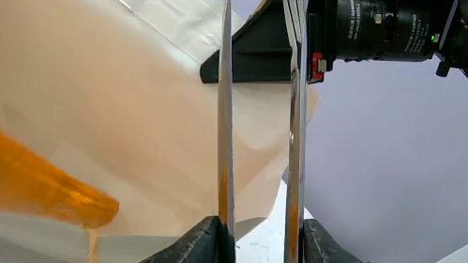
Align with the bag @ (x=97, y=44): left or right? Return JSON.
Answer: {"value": "left"}
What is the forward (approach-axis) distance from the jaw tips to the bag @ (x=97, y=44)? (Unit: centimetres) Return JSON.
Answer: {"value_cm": 16.7}
